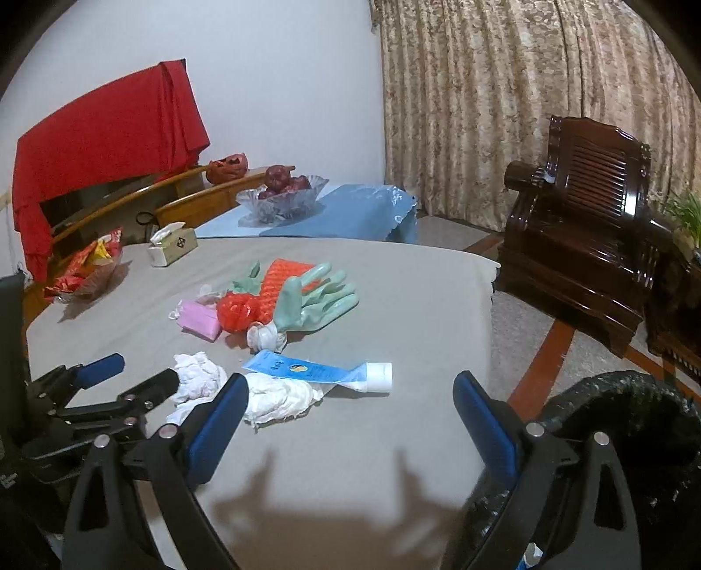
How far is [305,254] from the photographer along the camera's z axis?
487 millimetres

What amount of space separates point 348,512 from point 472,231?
6.809ft

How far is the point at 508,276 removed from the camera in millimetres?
1115

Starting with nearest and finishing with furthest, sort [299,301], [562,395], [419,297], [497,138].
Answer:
[562,395]
[299,301]
[419,297]
[497,138]

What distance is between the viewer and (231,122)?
135.5 cm

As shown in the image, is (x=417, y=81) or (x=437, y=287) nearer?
(x=437, y=287)

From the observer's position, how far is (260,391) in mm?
203

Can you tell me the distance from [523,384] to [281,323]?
839mm

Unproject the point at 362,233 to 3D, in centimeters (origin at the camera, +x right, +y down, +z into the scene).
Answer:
(3.0, -15.9, 63.6)

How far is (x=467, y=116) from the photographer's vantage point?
1564 mm

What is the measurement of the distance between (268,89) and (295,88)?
0.226 m

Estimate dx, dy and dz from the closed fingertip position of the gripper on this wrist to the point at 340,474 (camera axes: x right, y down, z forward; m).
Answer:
(-0.009, 0.094, 0.040)

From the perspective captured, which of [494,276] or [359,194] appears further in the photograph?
[359,194]

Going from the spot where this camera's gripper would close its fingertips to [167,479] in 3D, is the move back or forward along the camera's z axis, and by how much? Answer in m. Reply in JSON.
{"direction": "back", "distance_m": 0.085}

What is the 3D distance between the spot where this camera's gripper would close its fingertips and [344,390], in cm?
11.8

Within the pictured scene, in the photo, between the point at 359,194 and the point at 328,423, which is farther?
the point at 359,194

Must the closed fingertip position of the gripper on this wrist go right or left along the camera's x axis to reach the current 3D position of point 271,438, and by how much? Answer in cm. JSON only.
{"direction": "left", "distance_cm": 6.7}

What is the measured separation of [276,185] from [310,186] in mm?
113

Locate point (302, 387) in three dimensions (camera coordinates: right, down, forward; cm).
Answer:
(-3.9, 7.2, 21.0)

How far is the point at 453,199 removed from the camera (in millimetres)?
2017

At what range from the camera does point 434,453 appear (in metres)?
0.176

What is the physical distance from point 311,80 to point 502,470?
2.304 metres

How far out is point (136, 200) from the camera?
113.1cm

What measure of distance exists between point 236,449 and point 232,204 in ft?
4.462

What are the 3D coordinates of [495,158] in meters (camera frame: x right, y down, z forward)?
(1.072, -1.044, 1.586)

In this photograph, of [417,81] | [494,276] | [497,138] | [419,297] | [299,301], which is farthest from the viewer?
[417,81]

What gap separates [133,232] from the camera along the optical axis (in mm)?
1191
